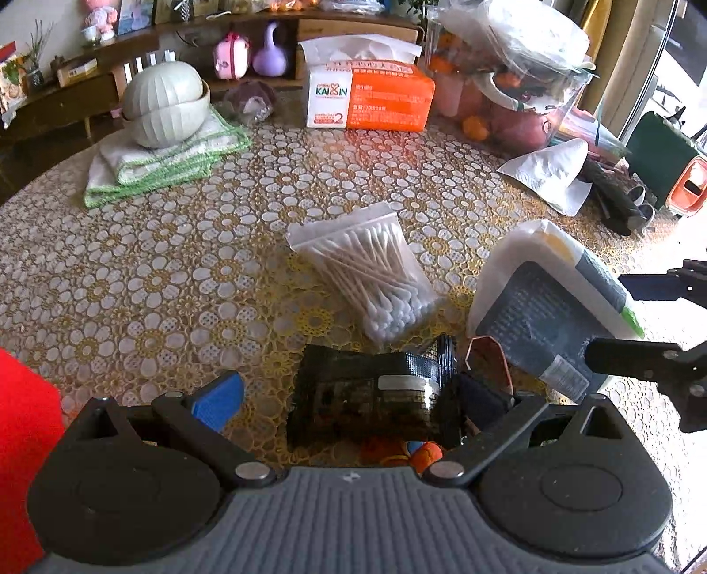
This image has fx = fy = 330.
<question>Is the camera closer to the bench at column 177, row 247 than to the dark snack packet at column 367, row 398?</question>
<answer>no</answer>
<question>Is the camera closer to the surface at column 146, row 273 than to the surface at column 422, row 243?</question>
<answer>yes</answer>
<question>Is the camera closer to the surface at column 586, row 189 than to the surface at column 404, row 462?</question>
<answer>no</answer>
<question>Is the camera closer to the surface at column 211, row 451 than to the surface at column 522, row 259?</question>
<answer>yes</answer>
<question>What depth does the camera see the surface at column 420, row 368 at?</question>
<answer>13.2 cm</answer>
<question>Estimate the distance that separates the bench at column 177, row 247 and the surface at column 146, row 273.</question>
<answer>2.8 cm</answer>
